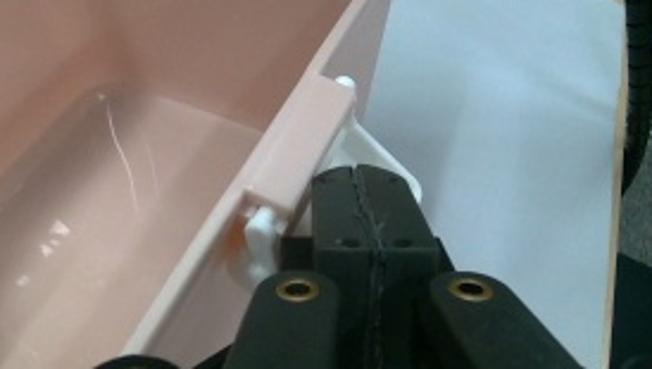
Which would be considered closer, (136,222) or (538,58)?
(136,222)

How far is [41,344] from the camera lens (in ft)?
0.62

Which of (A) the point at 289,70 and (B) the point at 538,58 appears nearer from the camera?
(A) the point at 289,70

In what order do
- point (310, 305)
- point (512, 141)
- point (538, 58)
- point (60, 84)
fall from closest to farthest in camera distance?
point (310, 305) → point (60, 84) → point (512, 141) → point (538, 58)

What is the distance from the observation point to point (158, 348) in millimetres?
73

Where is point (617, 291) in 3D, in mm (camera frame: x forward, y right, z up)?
(352, 201, -74)

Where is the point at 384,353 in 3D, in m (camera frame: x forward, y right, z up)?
(0.082, 0.009, -0.027)

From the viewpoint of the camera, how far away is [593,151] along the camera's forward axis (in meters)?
0.28

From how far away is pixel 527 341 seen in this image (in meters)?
0.06

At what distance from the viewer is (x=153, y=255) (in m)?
0.22

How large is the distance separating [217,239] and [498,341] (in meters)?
0.04

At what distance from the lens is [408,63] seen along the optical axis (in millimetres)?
312

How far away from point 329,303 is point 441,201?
0.619 feet

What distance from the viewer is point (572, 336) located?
0.21m

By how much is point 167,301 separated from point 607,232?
237 mm

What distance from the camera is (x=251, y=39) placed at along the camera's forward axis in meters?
0.23

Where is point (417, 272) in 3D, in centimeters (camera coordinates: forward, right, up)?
(8.2, 1.5, -1.4)

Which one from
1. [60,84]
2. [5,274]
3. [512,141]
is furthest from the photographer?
[512,141]

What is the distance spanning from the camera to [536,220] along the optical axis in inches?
9.77

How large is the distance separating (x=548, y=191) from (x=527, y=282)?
0.06 metres

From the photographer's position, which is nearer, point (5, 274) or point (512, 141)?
point (5, 274)

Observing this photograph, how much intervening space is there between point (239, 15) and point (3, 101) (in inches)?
4.37

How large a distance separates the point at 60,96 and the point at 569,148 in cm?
26.5
